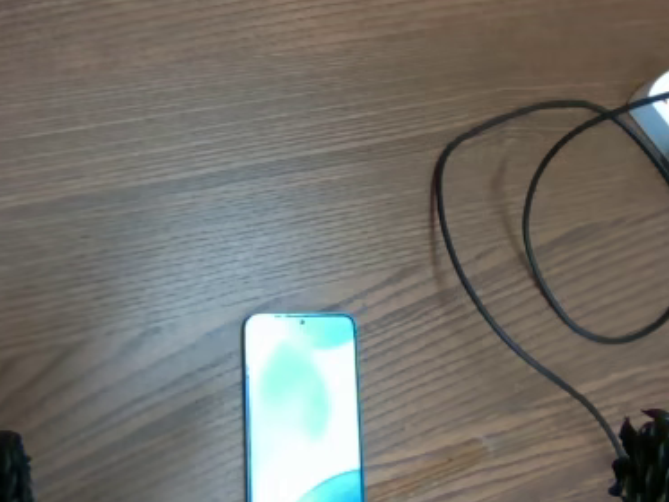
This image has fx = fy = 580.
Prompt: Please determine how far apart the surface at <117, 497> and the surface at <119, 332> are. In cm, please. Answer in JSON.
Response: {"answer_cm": 9.7}

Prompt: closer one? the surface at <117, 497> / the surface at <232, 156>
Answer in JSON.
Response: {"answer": "surface at <117, 497>"}

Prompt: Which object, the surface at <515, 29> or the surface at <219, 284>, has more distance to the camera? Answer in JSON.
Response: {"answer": "surface at <515, 29>"}

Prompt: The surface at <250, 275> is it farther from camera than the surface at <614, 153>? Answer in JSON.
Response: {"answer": false}

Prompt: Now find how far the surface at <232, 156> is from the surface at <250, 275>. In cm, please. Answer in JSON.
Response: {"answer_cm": 8.2}

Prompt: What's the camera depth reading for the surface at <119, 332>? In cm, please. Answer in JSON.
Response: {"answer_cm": 35.3}

